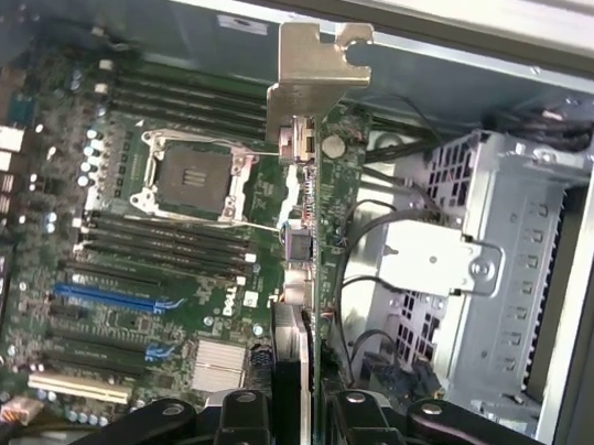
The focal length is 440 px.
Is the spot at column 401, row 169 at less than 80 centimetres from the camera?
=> yes
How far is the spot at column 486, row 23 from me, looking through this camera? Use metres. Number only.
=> 0.414
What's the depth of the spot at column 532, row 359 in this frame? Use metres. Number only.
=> 0.319
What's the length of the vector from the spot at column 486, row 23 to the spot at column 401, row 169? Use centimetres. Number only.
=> 15.6
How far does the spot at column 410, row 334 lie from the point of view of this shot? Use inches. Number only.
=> 14.6
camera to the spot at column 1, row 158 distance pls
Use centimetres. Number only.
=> 33.5
